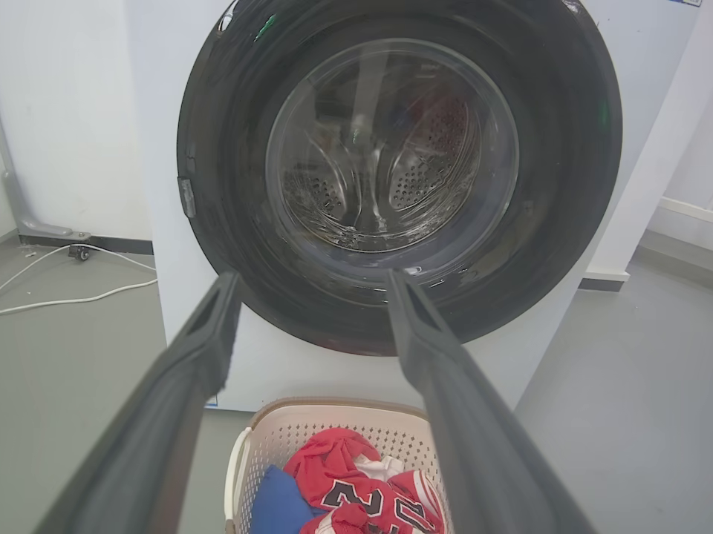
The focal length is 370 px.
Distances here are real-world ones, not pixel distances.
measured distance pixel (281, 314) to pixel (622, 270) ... 126 cm
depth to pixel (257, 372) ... 61 cm
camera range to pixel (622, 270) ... 127 cm
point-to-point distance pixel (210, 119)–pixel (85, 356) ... 68 cm
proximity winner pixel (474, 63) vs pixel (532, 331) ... pixel (474, 63)
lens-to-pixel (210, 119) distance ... 38 cm
